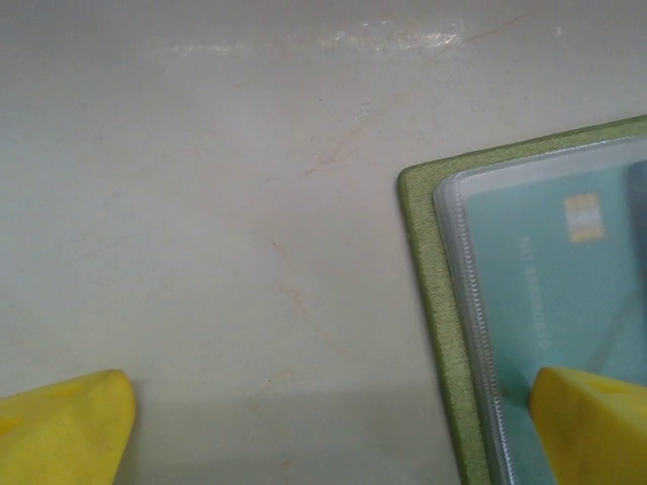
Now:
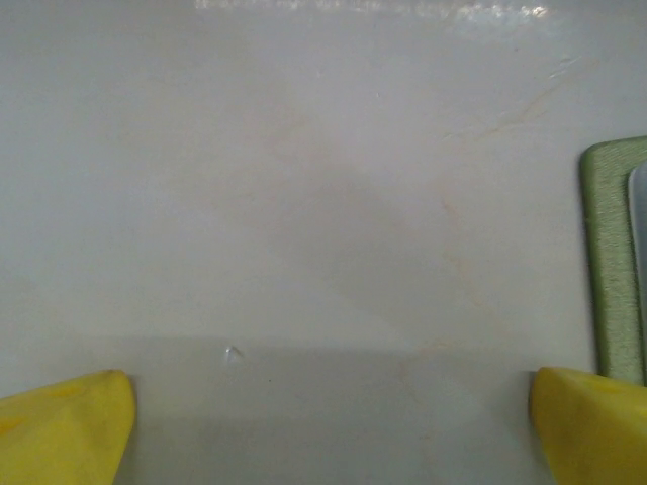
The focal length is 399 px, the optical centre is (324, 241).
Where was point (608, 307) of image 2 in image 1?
[435, 313]
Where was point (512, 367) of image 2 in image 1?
[360, 380]
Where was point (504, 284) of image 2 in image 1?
[341, 306]
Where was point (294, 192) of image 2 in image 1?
[139, 248]
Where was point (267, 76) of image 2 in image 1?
[101, 147]
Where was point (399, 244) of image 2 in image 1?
[241, 282]
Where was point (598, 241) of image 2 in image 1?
[417, 256]
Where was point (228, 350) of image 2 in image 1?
hidden
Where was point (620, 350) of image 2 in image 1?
[452, 350]
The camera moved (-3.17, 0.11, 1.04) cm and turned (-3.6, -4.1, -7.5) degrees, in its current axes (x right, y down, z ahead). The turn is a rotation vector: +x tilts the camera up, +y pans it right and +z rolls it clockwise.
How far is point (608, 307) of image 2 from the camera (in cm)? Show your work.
In image 1: (435, 313)
Lens distortion: small
Corrected for the turn = (435, 313) rotated by (3.6, 4.1, 7.5) degrees = (456, 305)
Shift in x = 456 - 608 = -152 px
Pixels from centre = 456 - 324 = 132 px
Depth = (focal length × move right - pixels from centre × move ahead) / shift = (399 × (-3.17) - 132 × 1.04) / (-152) = (-1264.83 - 137.28) / (-152) = -1402.11 / (-152) = 9.2 cm
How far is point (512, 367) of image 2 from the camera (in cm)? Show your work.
In image 1: (360, 380)
Lens distortion: small
Corrected for the turn = (360, 380) rotated by (3.6, 4.1, 7.5) degrees = (371, 359)
Shift in x = 371 - 512 = -141 px
Pixels from centre = 371 - 324 = 47 px
Depth = (focal length × move right - pixels from centre × move ahead) / shift = (399 × (-3.17) - 47 × 1.04) / (-141) = (-1264.83 - 48.88) / (-141) = -1313.71 / (-141) = 9.3 cm
